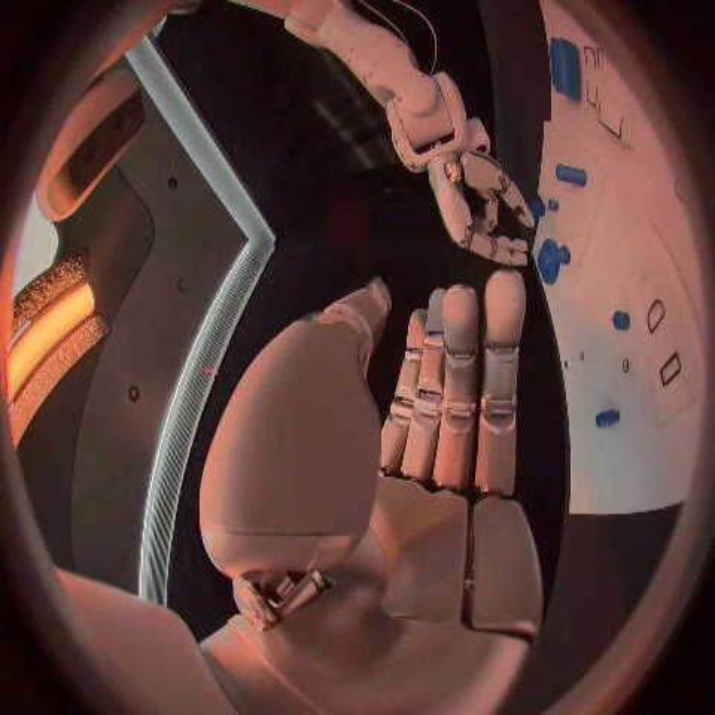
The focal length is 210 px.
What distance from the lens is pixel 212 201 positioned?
116.1 cm
